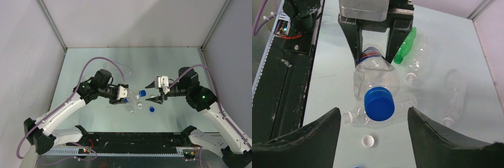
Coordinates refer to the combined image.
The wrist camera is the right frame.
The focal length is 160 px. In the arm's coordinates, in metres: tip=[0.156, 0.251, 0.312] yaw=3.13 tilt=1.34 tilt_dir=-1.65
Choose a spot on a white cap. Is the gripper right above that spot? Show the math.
White cap: pixel (368, 141)
Going straight down, the gripper lands at: (371, 113)
Gap right in the image ≈ 0.068 m
Gap up in the image ≈ 0.018 m (measured parallel to the ground, though from here the point appears below the landing spot)
Image right, in the arm's axes = (cos(yaw), sin(yaw)) = (cos(3.13), sin(3.13)) = (-1.000, 0.012)
Image up, in the arm's axes = (-sin(yaw), cos(yaw)) = (-0.012, -1.000)
Move = gap right × image right + gap up × image up = 0.068 × (-1.000, 0.012) + 0.018 × (-0.012, -1.000) = (-0.068, -0.017) m
Goal = tip + move = (0.156, 0.251) + (-0.068, -0.017) = (0.088, 0.234) m
Distance to move = √((-0.068)² + (-0.017)²) = 0.070 m
Lined up (within 0.02 m)? 0.070 ≥ 0.02, so no
